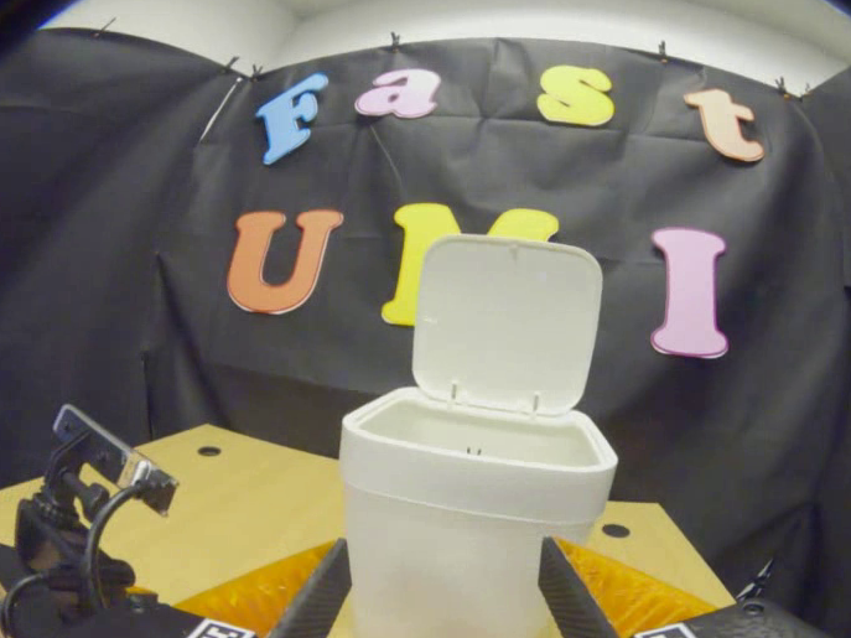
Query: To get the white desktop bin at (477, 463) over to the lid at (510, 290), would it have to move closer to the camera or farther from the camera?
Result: farther
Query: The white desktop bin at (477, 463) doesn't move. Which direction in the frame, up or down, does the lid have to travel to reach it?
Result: down
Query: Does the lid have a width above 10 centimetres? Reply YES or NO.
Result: YES
